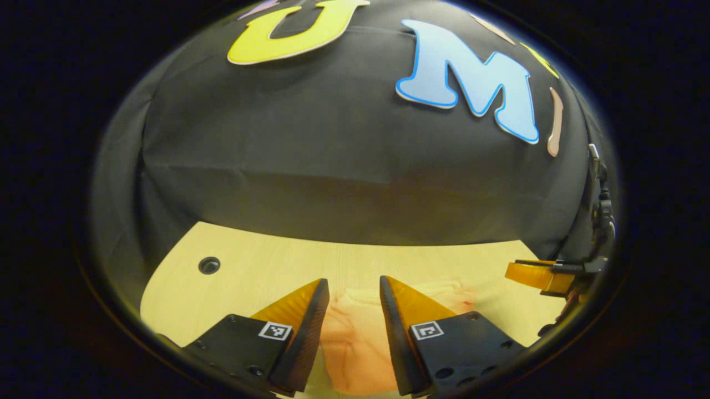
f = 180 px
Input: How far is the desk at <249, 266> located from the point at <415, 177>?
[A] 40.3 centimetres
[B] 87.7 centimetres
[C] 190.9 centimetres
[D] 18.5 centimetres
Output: A
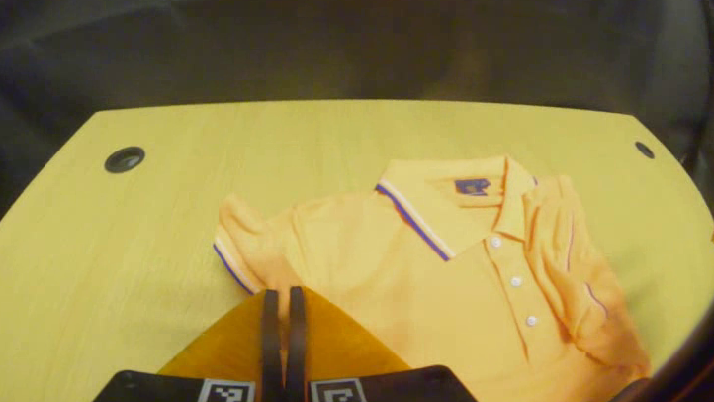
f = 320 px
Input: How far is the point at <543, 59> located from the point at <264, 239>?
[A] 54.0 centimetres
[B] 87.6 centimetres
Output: A
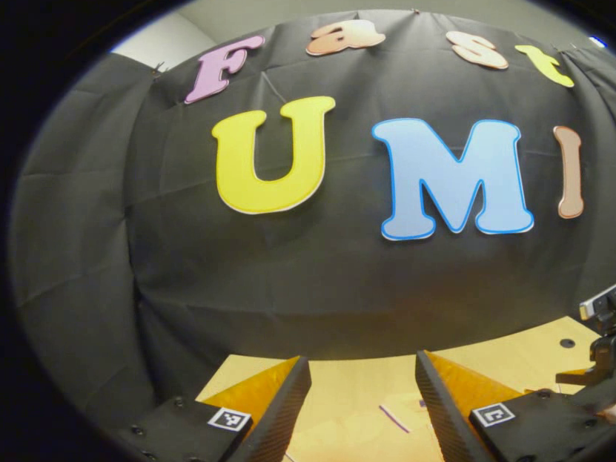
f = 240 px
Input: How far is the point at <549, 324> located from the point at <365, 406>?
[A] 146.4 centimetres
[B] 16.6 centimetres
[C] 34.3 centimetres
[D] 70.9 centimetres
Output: D
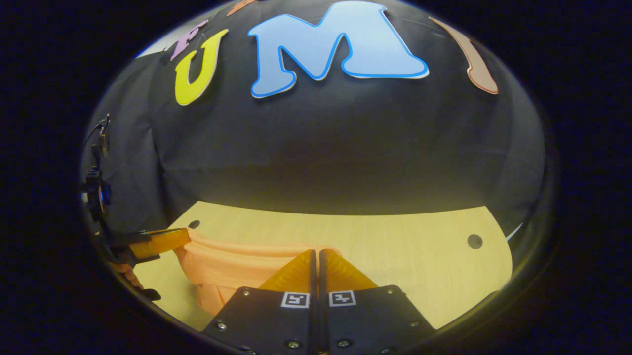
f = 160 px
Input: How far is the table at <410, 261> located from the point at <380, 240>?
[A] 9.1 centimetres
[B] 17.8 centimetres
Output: A
